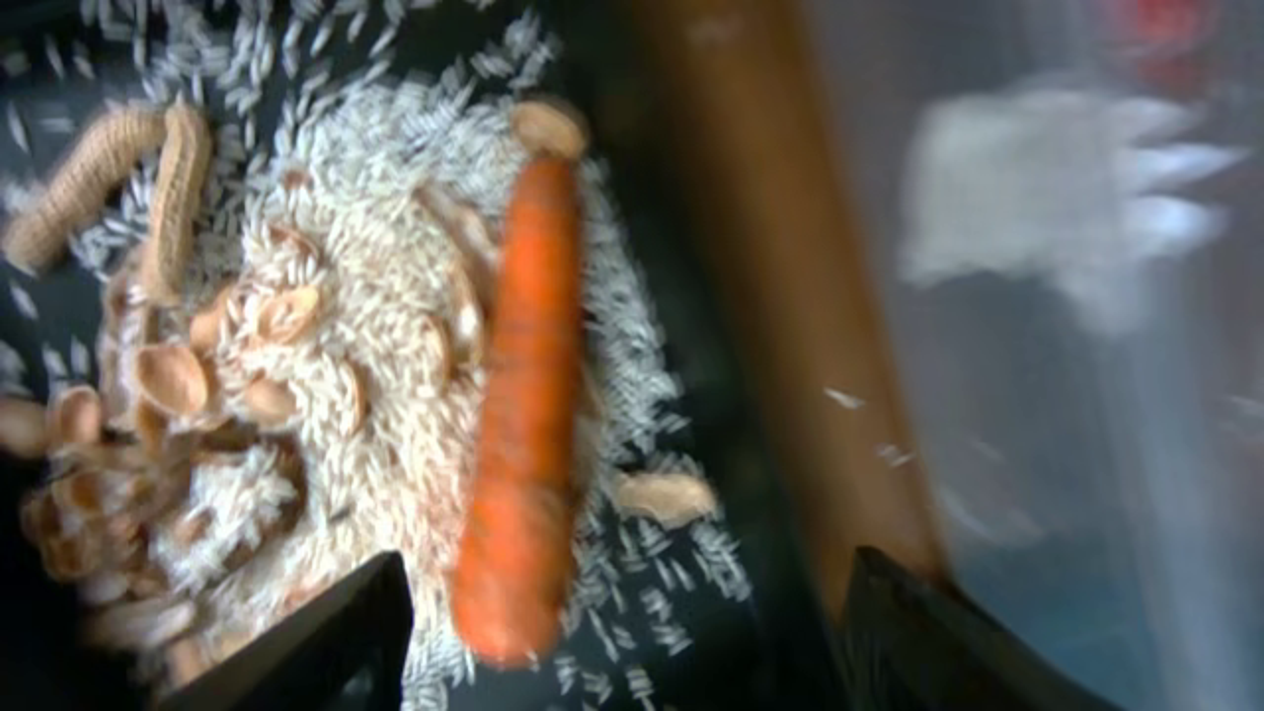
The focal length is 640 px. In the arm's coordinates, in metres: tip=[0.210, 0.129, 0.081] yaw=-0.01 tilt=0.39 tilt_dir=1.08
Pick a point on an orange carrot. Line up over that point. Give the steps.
Orange carrot: pixel (516, 565)
Spot straight below the gripper: (578, 461)
Error right in the picture ≈ -0.016 m
Error up in the picture ≈ -0.022 m
Picture right, in the arm's axes = (cos(yaw), sin(yaw)) = (cos(-0.01), sin(-0.01)) = (1.000, -0.010)
Picture up, in the arm's axes = (-sin(yaw), cos(yaw)) = (0.010, 1.000)
Move = error right * picture right + error up * picture up = -0.016 * (1.000, -0.010) + (-0.022) * (0.010, 1.000) = (-0.016, -0.022) m
New position = tip + move = (0.210, 0.129) + (-0.016, -0.022) = (0.194, 0.107) m
Length of the move = sqrt((-0.016)^2 + (-0.022)^2) = 0.027 m
Lined up before the move (within 0.02 m)? 0.027 >= 0.02, so no
